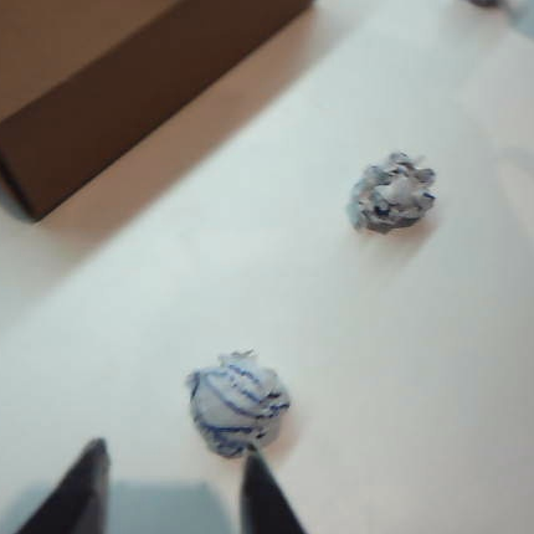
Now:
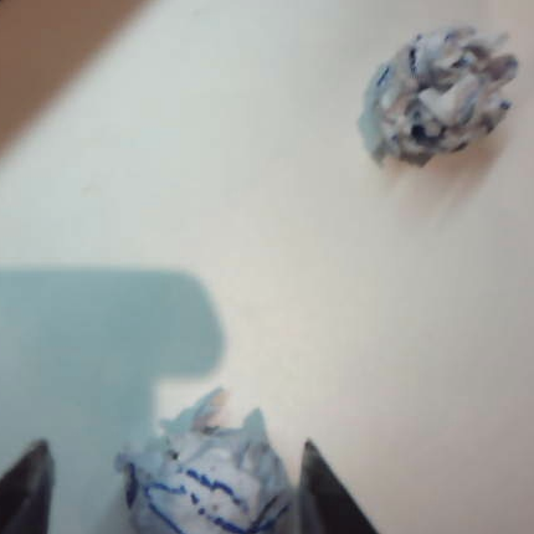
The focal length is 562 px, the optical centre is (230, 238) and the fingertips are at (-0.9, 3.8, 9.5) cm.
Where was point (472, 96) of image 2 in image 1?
[405, 187]
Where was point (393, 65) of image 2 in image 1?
[364, 174]
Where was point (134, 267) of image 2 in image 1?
[205, 278]
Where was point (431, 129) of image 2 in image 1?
[383, 206]
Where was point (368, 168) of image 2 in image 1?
[350, 234]
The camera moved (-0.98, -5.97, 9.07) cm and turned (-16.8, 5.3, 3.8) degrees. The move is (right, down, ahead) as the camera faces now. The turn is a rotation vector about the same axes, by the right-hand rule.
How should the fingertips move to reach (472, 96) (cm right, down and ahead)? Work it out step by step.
Match in image 1: (405, 187)
Lens distortion: small
Without the rotation = (405, 187) rotated by (16.8, -5.3, -3.8) degrees = (350, 4)
Disparity in x = 350 - 472 = -122 px
Pixels from centre = 350 - 230 = 120 px
Depth = (focal length × move right - pixels from centre × move ahead) / disparity = (562 × (-0.98) - 120 × 9.07) / (-122) = (-550.76 - 1088.4) / (-122) = -1639.16 / (-122) = 13.4 cm
Right of the camera = (x - centre x) × depth / focal length = (472 - 230) × 13.4 / 562 = 5.8 cm
Down from the camera = (y - centre y) × depth / focal length = (96 - 238) × 13.4 / 562 = -3.4 cm
Offset = (right, down, depth) - fingertips = (5.8, -3.4, 13.4) - (-0.9, 3.8, 9.5) = (6.7, -7.2, 3.9) cm
Between the fingers? no
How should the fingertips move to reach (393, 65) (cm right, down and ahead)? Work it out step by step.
Match in image 1: (364, 174)
Lens distortion: small
Without the rotation = (364, 174) rotated by (16.8, -5.3, -3.8) degrees = (308, -9)
Disparity in x = 308 - 393 = -85 px
Pixels from centre = 308 - 230 = 78 px
Depth = (focal length × move right - pixels from centre × move ahead) / disparity = (562 × (-0.98) - 78 × 9.07) / (-85) = (-550.76 - 707.46) / (-85) = -1258.22 / (-85) = 14.8 cm
Right of the camera = (x - centre x) × depth / focal length = (393 - 230) × 14.8 / 562 = 4.3 cm
Down from the camera = (y - centre y) × depth / focal length = (65 - 238) × 14.8 / 562 = -4.6 cm
Offset = (right, down, depth) - fingertips = (4.3, -4.6, 14.8) - (-0.9, 3.8, 9.5) = (5.2, -8.4, 5.3) cm
Between the fingers? no
